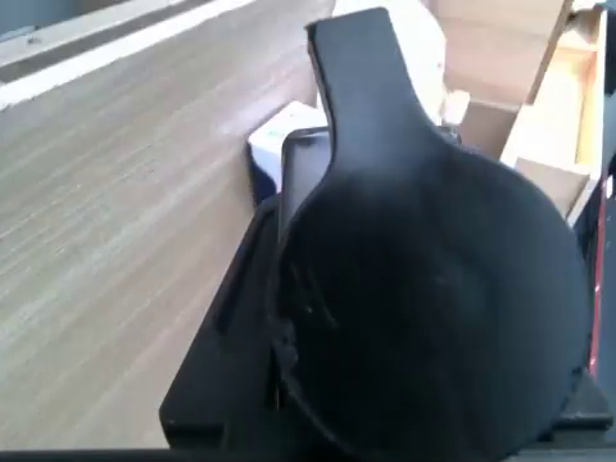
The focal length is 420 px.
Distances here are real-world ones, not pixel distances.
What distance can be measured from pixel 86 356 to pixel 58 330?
44 millimetres

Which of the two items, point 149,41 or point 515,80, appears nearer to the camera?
point 149,41

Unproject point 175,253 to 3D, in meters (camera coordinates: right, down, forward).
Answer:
(-0.125, 0.021, 0.398)

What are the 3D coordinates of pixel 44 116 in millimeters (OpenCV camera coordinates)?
(-153, -67, 245)

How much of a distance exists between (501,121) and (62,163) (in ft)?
2.951

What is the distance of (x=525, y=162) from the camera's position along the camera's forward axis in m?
0.947

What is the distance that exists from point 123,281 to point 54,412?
4.40 inches

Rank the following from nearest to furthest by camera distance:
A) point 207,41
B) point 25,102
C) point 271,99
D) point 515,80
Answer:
point 25,102 < point 207,41 < point 271,99 < point 515,80

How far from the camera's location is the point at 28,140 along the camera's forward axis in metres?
0.242

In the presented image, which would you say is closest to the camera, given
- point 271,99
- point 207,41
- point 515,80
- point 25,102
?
point 25,102

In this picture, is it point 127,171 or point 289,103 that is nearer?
point 127,171

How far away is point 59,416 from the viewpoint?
0.336 metres

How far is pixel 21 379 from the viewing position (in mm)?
293

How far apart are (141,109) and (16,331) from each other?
0.172m

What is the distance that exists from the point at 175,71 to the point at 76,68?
0.258 ft

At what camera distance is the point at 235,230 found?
48.6 cm

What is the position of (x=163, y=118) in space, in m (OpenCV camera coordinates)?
(-0.111, -0.087, 0.327)

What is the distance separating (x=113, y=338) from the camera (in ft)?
1.187

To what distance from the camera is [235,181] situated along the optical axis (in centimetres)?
44.9

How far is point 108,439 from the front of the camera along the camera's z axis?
400 millimetres

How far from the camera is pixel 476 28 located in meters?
0.870

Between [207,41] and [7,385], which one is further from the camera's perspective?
[207,41]

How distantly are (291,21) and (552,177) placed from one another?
79.7cm
